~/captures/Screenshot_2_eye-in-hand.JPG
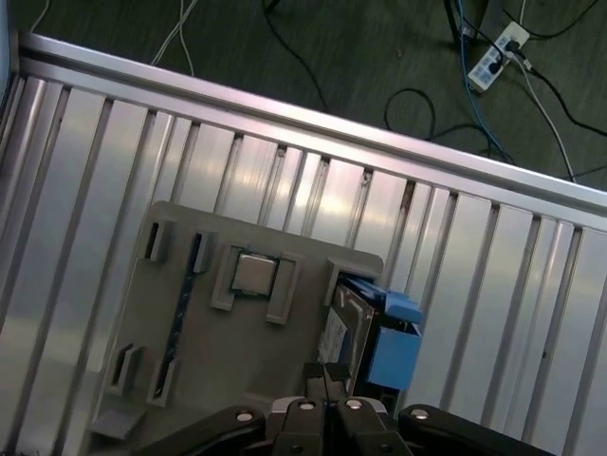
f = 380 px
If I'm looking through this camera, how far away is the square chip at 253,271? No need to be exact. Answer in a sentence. In camera coordinates, the square chip at 253,271 has a depth of 12in.
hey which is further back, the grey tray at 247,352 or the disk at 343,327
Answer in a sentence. Between the disk at 343,327 and the grey tray at 247,352, the one that lies farther from the camera is the grey tray.
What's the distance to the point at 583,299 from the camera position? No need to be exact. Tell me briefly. The point at 583,299 lies at roughly 13in from the camera.
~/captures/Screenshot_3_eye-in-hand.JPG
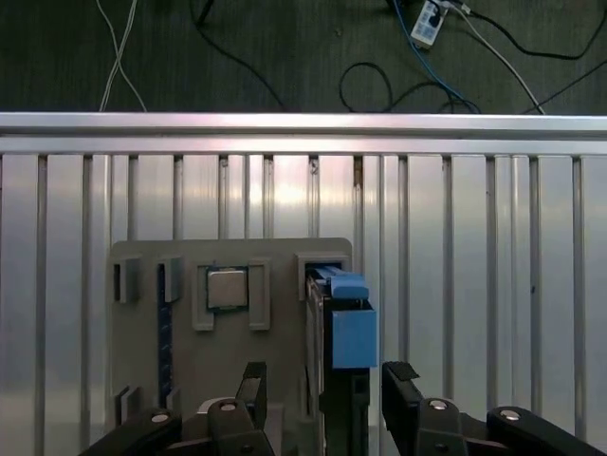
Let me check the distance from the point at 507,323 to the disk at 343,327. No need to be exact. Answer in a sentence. The disk at 343,327 lies at a distance from the point at 507,323 of about 9in.
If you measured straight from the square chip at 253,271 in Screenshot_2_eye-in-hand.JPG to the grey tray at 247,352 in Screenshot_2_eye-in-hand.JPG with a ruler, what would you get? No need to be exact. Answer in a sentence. As the crow flies, the square chip at 253,271 in Screenshot_2_eye-in-hand.JPG to the grey tray at 247,352 in Screenshot_2_eye-in-hand.JPG is 3in.
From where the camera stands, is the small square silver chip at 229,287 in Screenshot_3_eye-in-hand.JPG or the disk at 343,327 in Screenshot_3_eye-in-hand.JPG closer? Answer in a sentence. Of the small square silver chip at 229,287 in Screenshot_3_eye-in-hand.JPG and the disk at 343,327 in Screenshot_3_eye-in-hand.JPG, nearest the camera position is the disk.
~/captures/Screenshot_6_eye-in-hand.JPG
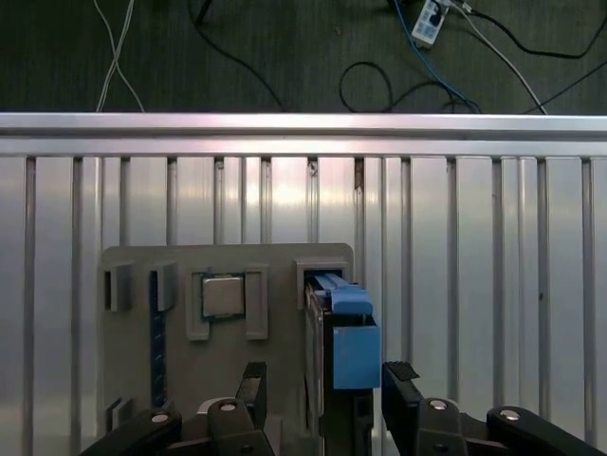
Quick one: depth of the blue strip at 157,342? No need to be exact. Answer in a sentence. The photo places the blue strip at 157,342 at a depth of 11in.
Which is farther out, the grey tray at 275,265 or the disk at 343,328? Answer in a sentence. As for the grey tray at 275,265 and the disk at 343,328, the farther away is the grey tray.
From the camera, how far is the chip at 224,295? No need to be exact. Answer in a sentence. From where the picture was taken, the chip at 224,295 is about 12in away.
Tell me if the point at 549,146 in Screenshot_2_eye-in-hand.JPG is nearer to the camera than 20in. No.
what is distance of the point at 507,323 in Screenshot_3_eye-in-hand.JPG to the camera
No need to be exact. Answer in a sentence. The photo places the point at 507,323 in Screenshot_3_eye-in-hand.JPG at a depth of 13in.
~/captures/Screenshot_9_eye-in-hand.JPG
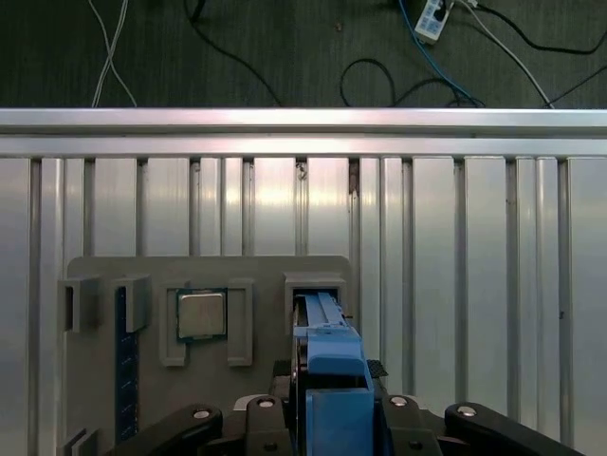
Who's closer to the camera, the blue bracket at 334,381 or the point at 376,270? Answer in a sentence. Of the blue bracket at 334,381 and the point at 376,270, the lower depth value goes to the blue bracket at 334,381.
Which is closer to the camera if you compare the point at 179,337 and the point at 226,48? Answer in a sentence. In the comparison between the point at 179,337 and the point at 226,48, the closer to the camera is the point at 179,337.
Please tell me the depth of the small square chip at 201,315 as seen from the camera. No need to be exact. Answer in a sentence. The photo places the small square chip at 201,315 at a depth of 10in.
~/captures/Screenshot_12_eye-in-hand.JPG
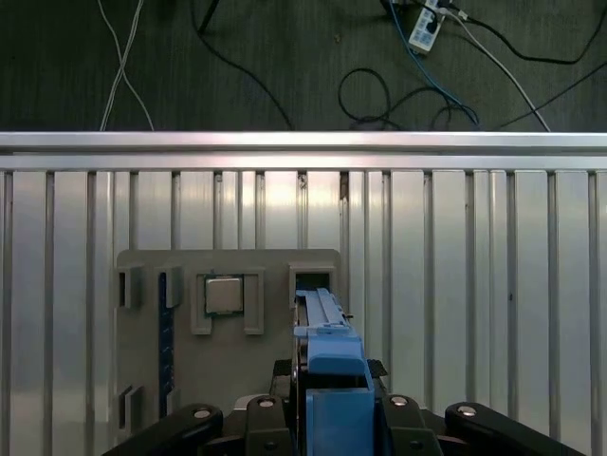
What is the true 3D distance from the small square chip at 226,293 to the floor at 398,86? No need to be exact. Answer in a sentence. The distance separating the small square chip at 226,293 and the floor at 398,86 is roughly 43in.
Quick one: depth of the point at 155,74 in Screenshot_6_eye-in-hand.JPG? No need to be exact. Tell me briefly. The point at 155,74 in Screenshot_6_eye-in-hand.JPG sits 46in from the camera.
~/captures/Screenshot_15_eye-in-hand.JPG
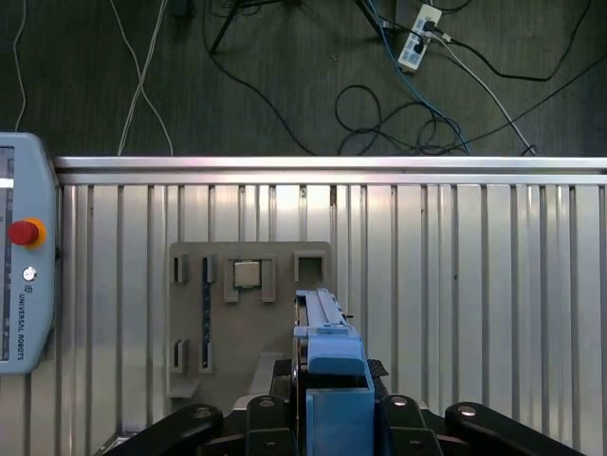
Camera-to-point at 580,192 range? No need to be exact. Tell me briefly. The depth of the point at 580,192 is 20in.
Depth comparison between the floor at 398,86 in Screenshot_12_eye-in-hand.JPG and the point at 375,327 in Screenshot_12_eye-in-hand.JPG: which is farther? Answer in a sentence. Of the floor at 398,86 in Screenshot_12_eye-in-hand.JPG and the point at 375,327 in Screenshot_12_eye-in-hand.JPG, the one farther from the camera is the floor at 398,86 in Screenshot_12_eye-in-hand.JPG.
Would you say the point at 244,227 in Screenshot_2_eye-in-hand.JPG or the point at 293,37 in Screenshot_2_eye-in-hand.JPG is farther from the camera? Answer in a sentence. Between the point at 293,37 in Screenshot_2_eye-in-hand.JPG and the point at 244,227 in Screenshot_2_eye-in-hand.JPG, the one that lies farther from the camera is the point at 293,37 in Screenshot_2_eye-in-hand.JPG.
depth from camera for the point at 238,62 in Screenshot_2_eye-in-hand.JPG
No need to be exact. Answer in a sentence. The camera is separated from the point at 238,62 in Screenshot_2_eye-in-hand.JPG by 47in.
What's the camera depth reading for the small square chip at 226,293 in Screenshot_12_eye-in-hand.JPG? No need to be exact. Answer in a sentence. The small square chip at 226,293 in Screenshot_12_eye-in-hand.JPG is at a depth of 13in.
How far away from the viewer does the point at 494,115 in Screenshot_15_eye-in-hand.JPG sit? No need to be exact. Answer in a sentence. The point at 494,115 in Screenshot_15_eye-in-hand.JPG is at a depth of 53in.
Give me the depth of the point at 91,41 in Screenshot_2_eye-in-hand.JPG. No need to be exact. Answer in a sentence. Measured from the camera, the point at 91,41 in Screenshot_2_eye-in-hand.JPG is 47in away.
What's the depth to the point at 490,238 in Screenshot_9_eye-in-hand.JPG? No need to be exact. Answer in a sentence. Looking through the camera, the point at 490,238 in Screenshot_9_eye-in-hand.JPG is about 11in away.
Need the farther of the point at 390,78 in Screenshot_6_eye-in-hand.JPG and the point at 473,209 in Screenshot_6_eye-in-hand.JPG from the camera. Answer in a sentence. Between the point at 473,209 in Screenshot_6_eye-in-hand.JPG and the point at 390,78 in Screenshot_6_eye-in-hand.JPG, the one that lies farther from the camera is the point at 390,78 in Screenshot_6_eye-in-hand.JPG.
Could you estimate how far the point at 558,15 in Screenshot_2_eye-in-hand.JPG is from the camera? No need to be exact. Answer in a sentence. Relative to the camera, the point at 558,15 in Screenshot_2_eye-in-hand.JPG sits at a depth of 47in.
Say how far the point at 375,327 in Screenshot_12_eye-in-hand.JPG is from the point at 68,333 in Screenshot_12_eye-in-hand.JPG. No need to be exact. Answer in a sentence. Measured in 3D, the distance from the point at 375,327 in Screenshot_12_eye-in-hand.JPG to the point at 68,333 in Screenshot_12_eye-in-hand.JPG is 11in.
